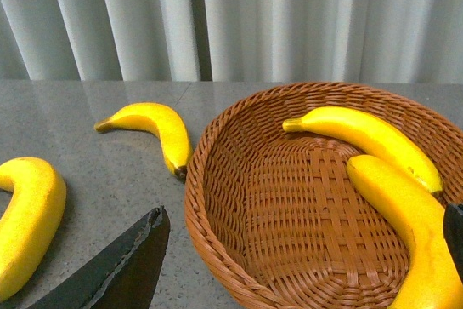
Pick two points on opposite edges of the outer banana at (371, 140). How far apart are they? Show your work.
Physical size ~ 15.8 cm
Opposite edges: (306, 113), (435, 167)
Size in pixels = sqrt((435 - 306)**2 + (167 - 113)**2) = 140 px
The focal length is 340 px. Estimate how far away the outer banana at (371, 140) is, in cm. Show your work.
Distance from the camera = focal length * physical size / size in pixels = 340 * 15.8 / 140 = 38.4 cm
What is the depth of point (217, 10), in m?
0.585
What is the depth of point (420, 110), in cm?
37.5
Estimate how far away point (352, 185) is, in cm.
34.4
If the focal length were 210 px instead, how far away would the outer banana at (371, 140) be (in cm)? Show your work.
Distance from the camera = focal length * physical size / size in pixels = 210 * 15.8 / 140 = 23.7 cm
